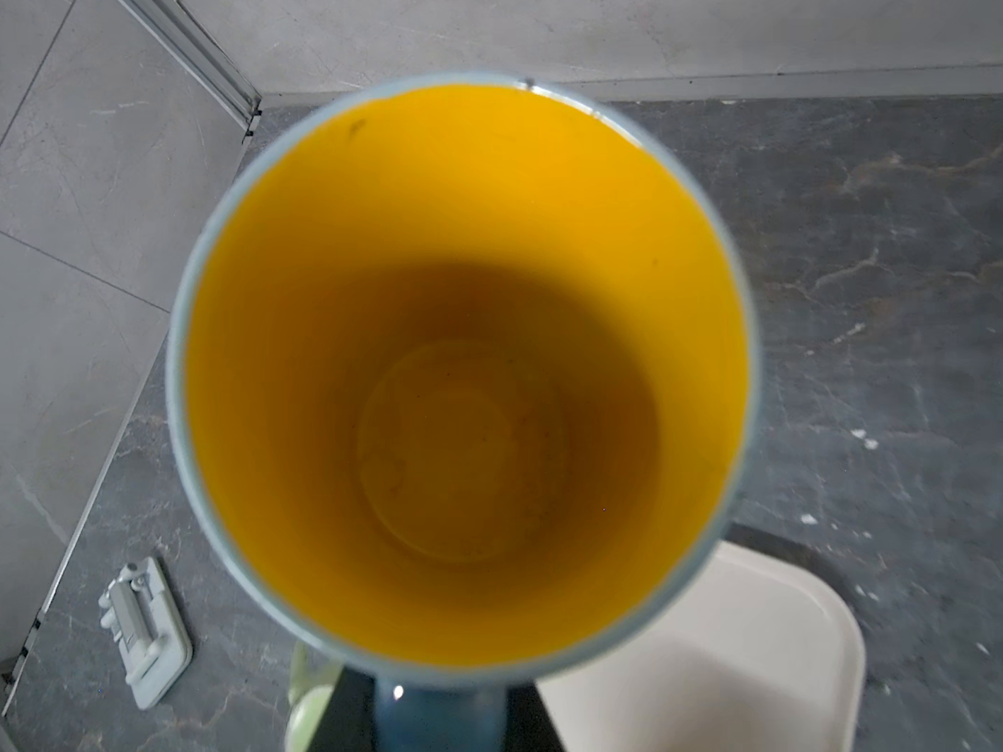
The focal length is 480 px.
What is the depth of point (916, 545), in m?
0.248
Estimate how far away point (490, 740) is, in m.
0.063
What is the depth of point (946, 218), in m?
0.281
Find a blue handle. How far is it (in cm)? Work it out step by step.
Position in the image: (439, 731)
Edge pixels: (375, 739), (503, 740)
Size in pixels = sqrt((503 - 375)**2 + (740 - 739)**2) = 128 px
True size ~ 1.7 cm
Distance = focal length * true size / size in pixels = 480 * 1.7 / 128 = 6.4 cm
